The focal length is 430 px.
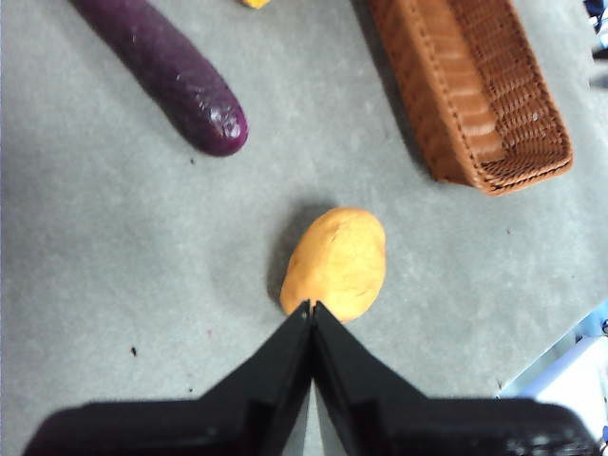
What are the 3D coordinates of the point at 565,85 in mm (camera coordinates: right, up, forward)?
(383, 215, 652)

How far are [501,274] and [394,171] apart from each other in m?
0.161

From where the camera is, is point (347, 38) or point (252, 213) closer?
point (252, 213)

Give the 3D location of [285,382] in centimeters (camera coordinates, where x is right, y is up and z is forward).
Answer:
(-0.5, -3.0, 8.5)

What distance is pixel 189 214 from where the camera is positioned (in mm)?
272

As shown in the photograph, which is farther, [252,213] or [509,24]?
[509,24]

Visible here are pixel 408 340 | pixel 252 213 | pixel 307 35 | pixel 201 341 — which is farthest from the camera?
pixel 307 35

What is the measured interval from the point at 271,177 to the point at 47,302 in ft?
0.522

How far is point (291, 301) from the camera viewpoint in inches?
10.50

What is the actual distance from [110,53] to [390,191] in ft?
0.776

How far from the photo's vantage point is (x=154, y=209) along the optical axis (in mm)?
261

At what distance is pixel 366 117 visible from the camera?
38.6 cm

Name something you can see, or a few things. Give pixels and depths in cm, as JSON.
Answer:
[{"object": "potato", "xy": [337, 261], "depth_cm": 26.0}]

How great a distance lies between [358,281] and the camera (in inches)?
10.36

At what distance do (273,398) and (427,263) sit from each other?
323 millimetres

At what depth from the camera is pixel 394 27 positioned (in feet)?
1.283

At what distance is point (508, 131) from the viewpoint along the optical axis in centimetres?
48.8

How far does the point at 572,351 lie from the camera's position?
48.4 cm
